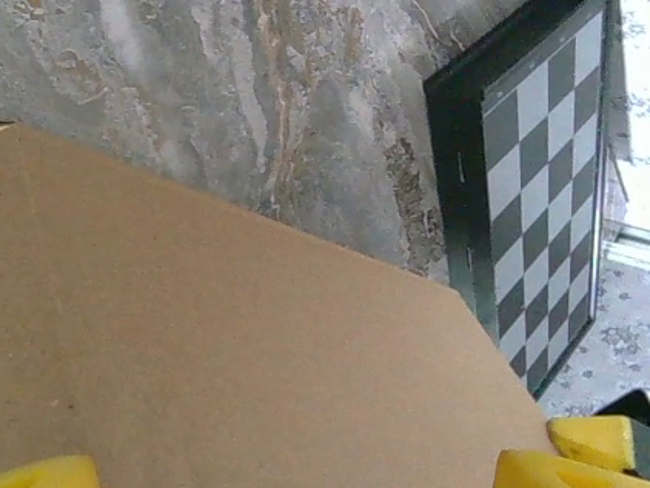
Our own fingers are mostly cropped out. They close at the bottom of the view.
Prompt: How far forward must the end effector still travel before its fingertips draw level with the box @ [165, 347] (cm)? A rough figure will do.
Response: roughly 4 cm

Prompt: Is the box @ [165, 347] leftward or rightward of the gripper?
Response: left

